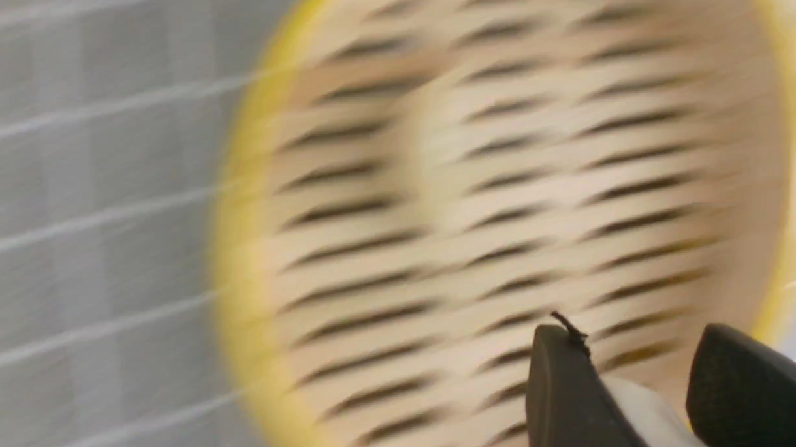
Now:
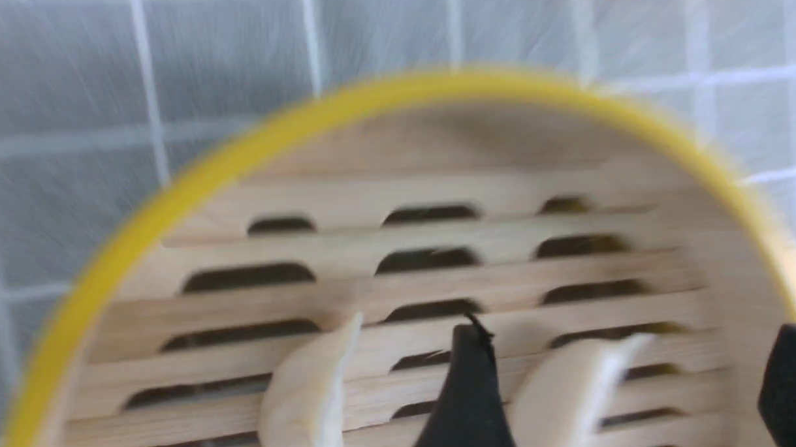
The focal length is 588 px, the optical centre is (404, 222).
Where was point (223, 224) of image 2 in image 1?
[337, 18]
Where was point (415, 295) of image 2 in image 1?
[475, 68]
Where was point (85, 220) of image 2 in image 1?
[234, 42]
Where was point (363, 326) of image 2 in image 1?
[441, 92]
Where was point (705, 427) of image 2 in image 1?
[708, 164]
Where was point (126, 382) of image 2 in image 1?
[286, 131]
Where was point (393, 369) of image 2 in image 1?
[465, 124]
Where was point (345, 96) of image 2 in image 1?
out of view
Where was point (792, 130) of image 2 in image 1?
out of view
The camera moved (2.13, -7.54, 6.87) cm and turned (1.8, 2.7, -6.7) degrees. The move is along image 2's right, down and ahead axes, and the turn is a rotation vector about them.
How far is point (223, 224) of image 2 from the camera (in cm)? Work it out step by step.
In image 1: (337, 18)
Lens distortion: small
Corrected for the turn = (337, 18) rotated by (-1.8, -2.7, 6.7) degrees = (333, 29)
Parallax in y = 29 - 224 = -195 px
Pixels from centre = 29 - 222 = -193 px
Depth = (focal length * move down - pixels from centre * move ahead) / parallax = (588 * (-7.54) - (-193) * 6.87) / (-195) = (-4433.52 - (-1325.91)) / (-195) = -3107.61 / (-195) = 15.9 cm
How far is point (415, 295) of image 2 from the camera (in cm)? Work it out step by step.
In image 1: (475, 68)
Lens distortion: small
Corrected for the turn = (475, 68) rotated by (-1.8, -2.7, 6.7) degrees = (463, 96)
Parallax in y = 96 - 295 = -199 px
Pixels from centre = 96 - 222 = -126 px
Depth = (focal length * move down - pixels from centre * move ahead) / parallax = (588 * (-7.54) - (-126) * 6.87) / (-199) = (-4433.52 - (-865.62)) / (-199) = -3567.9 / (-199) = 17.9 cm
